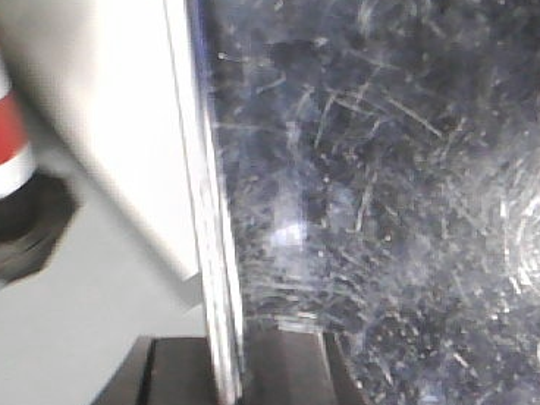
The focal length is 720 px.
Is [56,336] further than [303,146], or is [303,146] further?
[56,336]

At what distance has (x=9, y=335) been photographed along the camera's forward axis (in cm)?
103.9

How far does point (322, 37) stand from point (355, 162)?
32mm

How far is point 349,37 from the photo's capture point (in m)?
0.18

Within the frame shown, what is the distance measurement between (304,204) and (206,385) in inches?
3.31

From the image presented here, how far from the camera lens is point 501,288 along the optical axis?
0.641 feet

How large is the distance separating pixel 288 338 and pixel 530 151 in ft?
0.38

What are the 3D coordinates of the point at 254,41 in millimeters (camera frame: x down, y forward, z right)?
(-39, 173, -4)

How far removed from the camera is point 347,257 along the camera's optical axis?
18.0cm

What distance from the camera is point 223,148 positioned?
17.5 centimetres

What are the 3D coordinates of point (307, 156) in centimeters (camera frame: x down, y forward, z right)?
(-1.1, 17.8, 0.9)

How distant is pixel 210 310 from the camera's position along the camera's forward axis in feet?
0.36

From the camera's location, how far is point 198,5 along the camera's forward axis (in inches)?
6.90

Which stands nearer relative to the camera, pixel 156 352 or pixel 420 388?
pixel 156 352

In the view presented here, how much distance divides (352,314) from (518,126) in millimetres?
68

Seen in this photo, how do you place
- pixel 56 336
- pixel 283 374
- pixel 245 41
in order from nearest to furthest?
pixel 283 374
pixel 245 41
pixel 56 336

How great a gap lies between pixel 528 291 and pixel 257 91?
9.0 cm

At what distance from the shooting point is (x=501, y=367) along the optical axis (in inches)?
7.67

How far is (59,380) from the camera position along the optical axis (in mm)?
1063

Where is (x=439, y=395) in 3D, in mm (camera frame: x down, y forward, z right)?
(49, 191, 43)

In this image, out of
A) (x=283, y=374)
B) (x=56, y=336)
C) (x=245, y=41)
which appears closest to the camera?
(x=283, y=374)

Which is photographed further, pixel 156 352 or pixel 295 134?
pixel 295 134

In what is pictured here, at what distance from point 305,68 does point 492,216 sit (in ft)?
0.21
